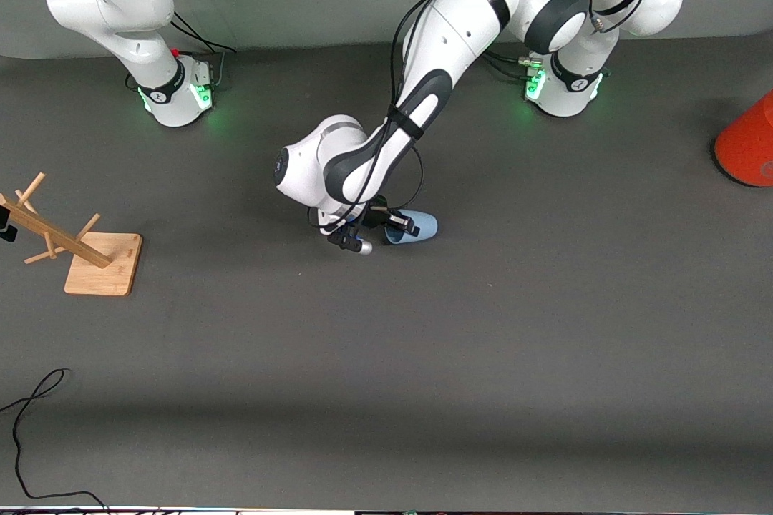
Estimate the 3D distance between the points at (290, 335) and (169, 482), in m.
0.383
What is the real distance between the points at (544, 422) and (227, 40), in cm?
128.7
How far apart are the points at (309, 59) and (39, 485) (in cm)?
121.1
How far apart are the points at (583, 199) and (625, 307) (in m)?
0.278
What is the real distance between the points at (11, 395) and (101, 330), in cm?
22.9
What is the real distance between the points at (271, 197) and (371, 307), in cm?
38.0
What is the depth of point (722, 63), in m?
1.263
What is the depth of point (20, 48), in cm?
134.8
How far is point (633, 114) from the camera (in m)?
1.217
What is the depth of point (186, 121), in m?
1.251
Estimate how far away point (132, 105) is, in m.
1.295
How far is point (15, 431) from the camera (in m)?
1.007
